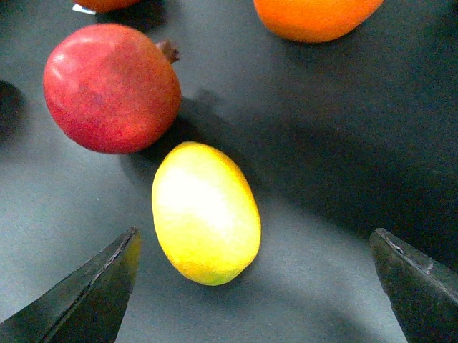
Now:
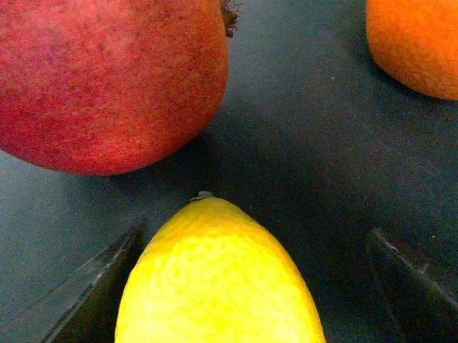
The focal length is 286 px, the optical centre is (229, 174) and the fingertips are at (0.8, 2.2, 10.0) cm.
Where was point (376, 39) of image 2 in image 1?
[269, 23]
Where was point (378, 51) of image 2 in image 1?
[274, 29]
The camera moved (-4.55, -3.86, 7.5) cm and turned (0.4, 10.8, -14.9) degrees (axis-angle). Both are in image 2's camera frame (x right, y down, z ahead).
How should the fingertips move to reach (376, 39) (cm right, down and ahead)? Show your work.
Same point in image 1: (269, 23)
Lens distortion: small
Corrected for the turn = (269, 23) rotated by (-0.4, -10.8, 14.9) degrees = (252, 37)
Shift in x = 252 - 376 = -124 px
Pixels from centre = 252 - 229 = 23 px
Depth = (focal length × move right - pixels from centre × move ahead) / shift = (286 × (-4.55) - 23 × 7.5) / (-124) = (-1301.3 - 172.5) / (-124) = -1473.8 / (-124) = 11.9 cm
Right of the camera = (x - centre x) × depth / focal length = (376 - 229) × 11.9 / 286 = 6.1 cm
Down from the camera = (y - centre y) × depth / focal length = (39 - 174) × 11.9 / 286 = -5.6 cm
From the fingertips = (right, down, depth) - fingertips = (6.1, -5.6, 11.9) - (0.8, 2.2, 10.0) = (5.3, -7.8, 1.9) cm
Would closing now pinch that exact spot? no
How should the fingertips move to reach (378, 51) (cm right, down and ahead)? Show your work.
Same point in image 1: (274, 29)
Lens distortion: small
Corrected for the turn = (274, 29) rotated by (-0.4, -10.8, 14.9) degrees = (255, 44)
Shift in x = 255 - 378 = -123 px
Pixels from centre = 255 - 229 = 26 px
Depth = (focal length × move right - pixels from centre × move ahead) / shift = (286 × (-4.55) - 26 × 7.5) / (-123) = (-1301.3 - 195) / (-123) = -1496.3 / (-123) = 12.2 cm
Right of the camera ≈ 6.4 cm
Down from the camera ≈ -5.4 cm
From the fingertips = (right, down, depth) - fingertips = (6.4, -5.4, 12.2) - (0.8, 2.2, 10.0) = (5.6, -7.6, 2.2) cm
Would closing now pinch that exact spot? no
